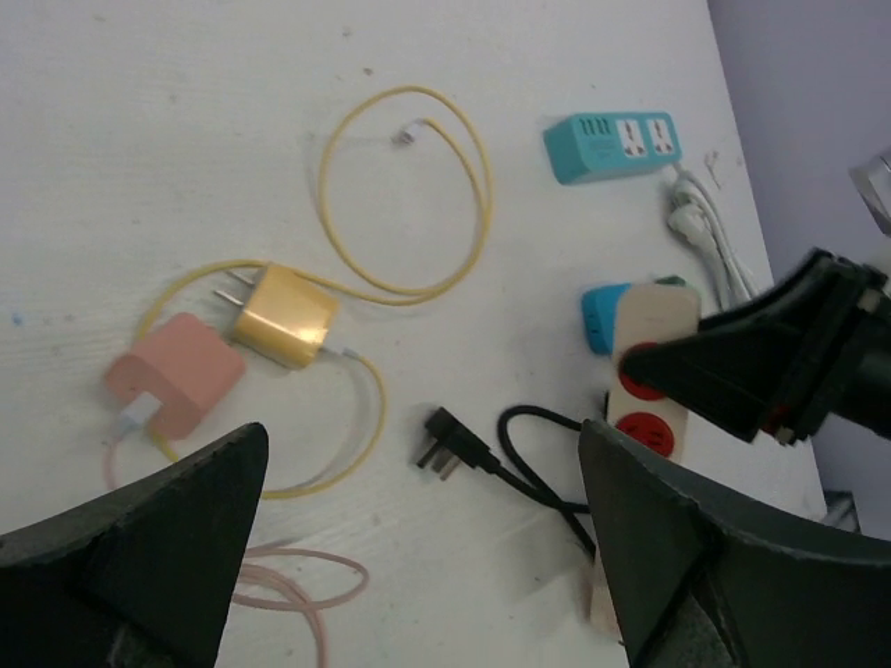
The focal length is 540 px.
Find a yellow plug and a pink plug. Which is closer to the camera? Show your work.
Yellow plug: at (286, 316), depth ≈ 27.1 cm
Pink plug: at (184, 365), depth ≈ 23.3 cm
Compare the depths: 23.3 < 27.1
Closer: pink plug
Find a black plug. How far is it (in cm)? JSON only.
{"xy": [455, 444], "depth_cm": 32.3}
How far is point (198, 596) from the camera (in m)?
0.104
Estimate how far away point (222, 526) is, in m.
0.115
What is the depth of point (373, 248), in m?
0.338
